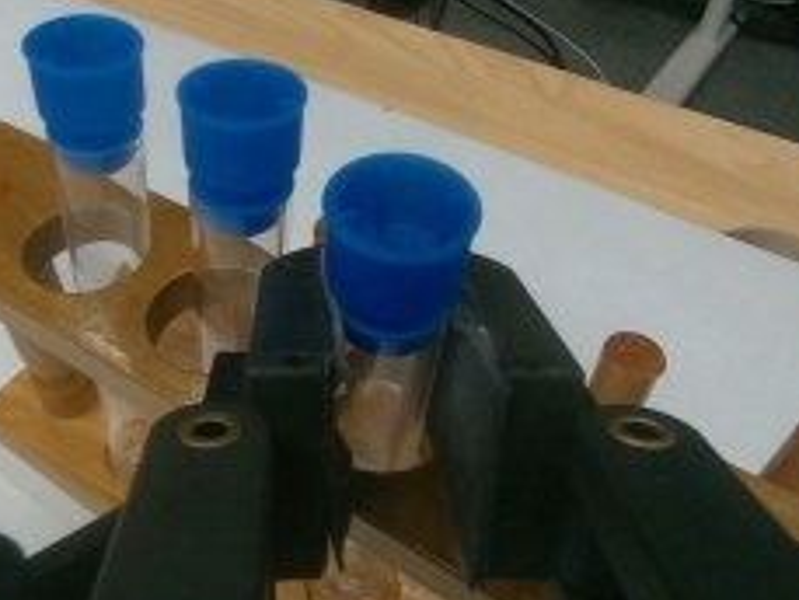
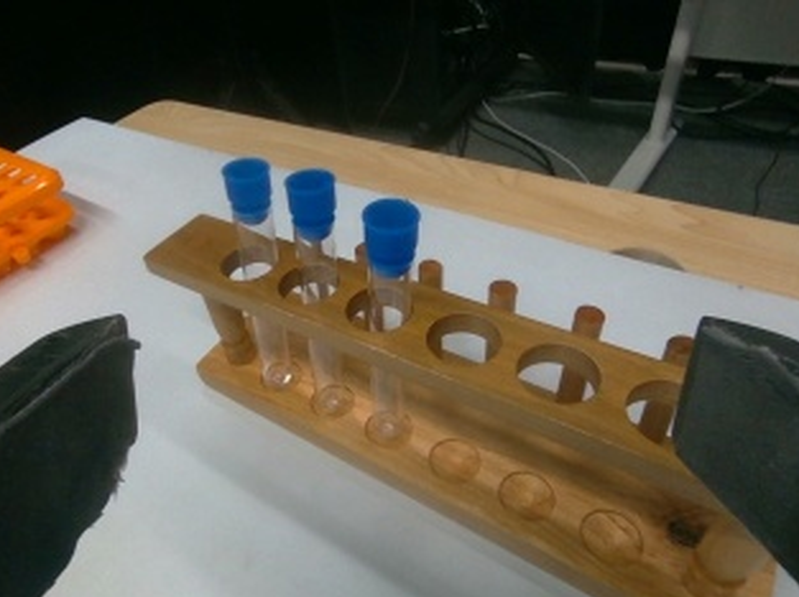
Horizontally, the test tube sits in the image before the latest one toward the left.
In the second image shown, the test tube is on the left.
